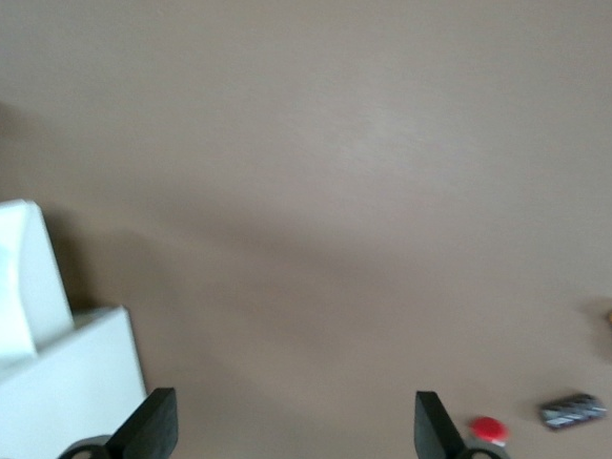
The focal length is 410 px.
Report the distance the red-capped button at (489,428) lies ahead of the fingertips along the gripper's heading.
About 0.302 m.
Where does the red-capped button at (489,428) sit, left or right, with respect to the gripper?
Should be right.
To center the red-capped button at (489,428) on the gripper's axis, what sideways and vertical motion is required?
The gripper should go 0.210 m to the right and 0.187 m down.
